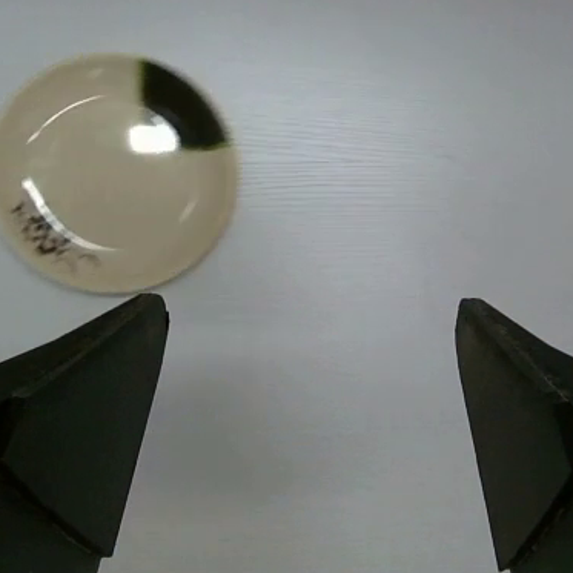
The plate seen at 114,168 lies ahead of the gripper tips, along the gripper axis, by 21.0 centimetres.
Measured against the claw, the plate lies left.
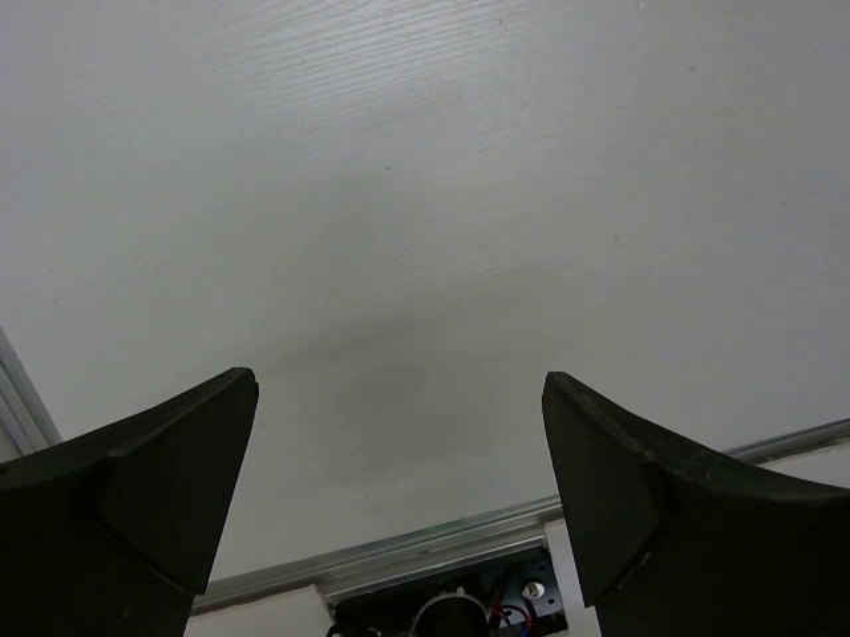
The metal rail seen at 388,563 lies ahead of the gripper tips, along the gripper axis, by 4.5 centimetres.
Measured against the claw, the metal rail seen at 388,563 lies left.
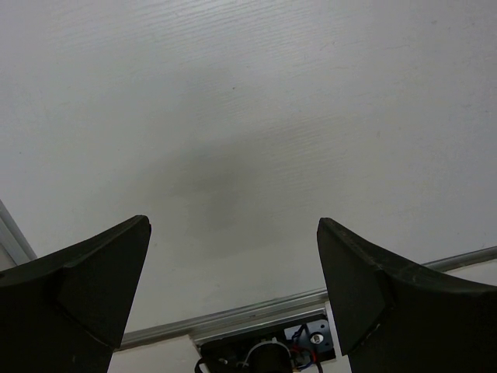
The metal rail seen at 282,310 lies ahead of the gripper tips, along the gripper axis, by 6.5 centimetres.
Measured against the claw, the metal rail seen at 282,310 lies right.
